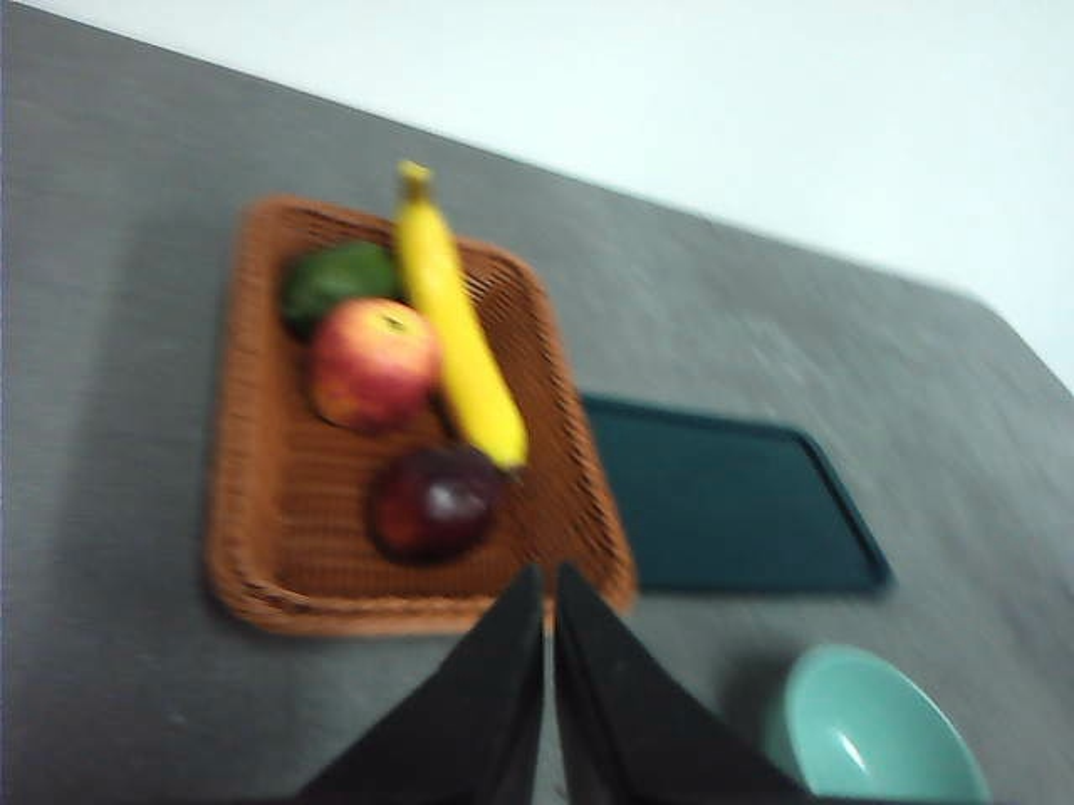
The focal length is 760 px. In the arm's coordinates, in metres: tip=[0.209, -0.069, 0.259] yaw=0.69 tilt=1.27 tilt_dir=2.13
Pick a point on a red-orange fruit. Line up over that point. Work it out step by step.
Red-orange fruit: pixel (371, 359)
Going straight down, the gripper lands: below the picture
Offset right in the picture ≈ -0.035 m
Offset up in the picture ≈ 0.240 m
Picture right, in the arm's axes = (cos(yaw), sin(yaw)) = (cos(0.69), sin(0.69)) = (0.771, 0.637)
Picture up, in the arm's axes = (-sin(yaw), cos(yaw)) = (-0.637, 0.771)
Move = offset right × picture right + offset up × picture up = -0.035 × (0.771, 0.637) + 0.240 × (-0.637, 0.771) = (-0.180, 0.163) m
Target = tip + move = (0.209, -0.069) + (-0.180, 0.163) = (0.029, 0.094) m
Distance to move = √((-0.180)² + 0.163²) = 0.243 m
Already lined up (within 0.02 m)? 0.243 ≥ 0.02, so no
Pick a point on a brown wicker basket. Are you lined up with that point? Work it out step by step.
Brown wicker basket: pixel (257, 505)
Going straight down, the gripper lands: below the picture
Offset right in the picture ≈ -0.062 m
Offset up in the picture ≈ 0.155 m
Picture right, in the arm's axes = (cos(yaw), sin(yaw)) = (cos(0.69), sin(0.69)) = (0.771, 0.637)
Picture up, in the arm's axes = (-sin(yaw), cos(yaw)) = (-0.637, 0.771)
Move = offset right × picture right + offset up × picture up = -0.062 × (0.771, 0.637) + 0.155 × (-0.637, 0.771) = (-0.147, 0.080) m
Target = tip + move = (0.209, -0.069) + (-0.147, 0.080) = (0.062, 0.011) m
Distance to move = √((-0.147)² + 0.080²) = 0.167 m
Lined up (within 0.02 m)? 0.167 ≥ 0.02, so no
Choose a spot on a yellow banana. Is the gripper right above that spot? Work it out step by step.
Yellow banana: pixel (457, 344)
Going straight down, the gripper lands: below the picture
Offset right in the picture ≈ 0.010 m
Offset up in the picture ≈ 0.296 m
Picture right, in the arm's axes = (cos(yaw), sin(yaw)) = (cos(0.69), sin(0.69)) = (0.771, 0.637)
Picture up, in the arm's axes = (-sin(yaw), cos(yaw)) = (-0.637, 0.771)
Move = offset right × picture right + offset up × picture up = 0.010 × (0.771, 0.637) + 0.296 × (-0.637, 0.771) = (-0.181, 0.235) m
Target = tip + move = (0.209, -0.069) + (-0.181, 0.235) = (0.028, 0.166) m
Distance to move = √((-0.181)² + 0.235²) = 0.297 m
Lined up (within 0.02 m)? 0.297 ≥ 0.02, so no
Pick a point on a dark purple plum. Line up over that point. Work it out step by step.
Dark purple plum: pixel (432, 505)
Going straight down, the gripper lands: below the picture
Offset right in the picture ≈ 0.010 m
Offset up in the picture ≈ 0.166 m
Picture right, in the arm's axes = (cos(yaw), sin(yaw)) = (cos(0.69), sin(0.69)) = (0.771, 0.637)
Picture up, in the arm's axes = (-sin(yaw), cos(yaw)) = (-0.637, 0.771)
Move = offset right × picture right + offset up × picture up = 0.010 × (0.771, 0.637) + 0.166 × (-0.637, 0.771) = (-0.098, 0.134) m
Target = tip + move = (0.209, -0.069) + (-0.098, 0.134) = (0.111, 0.065) m
Distance to move = √((-0.098)² + 0.134²) = 0.166 m
Already lined up (within 0.02 m)? 0.166 ≥ 0.02, so no
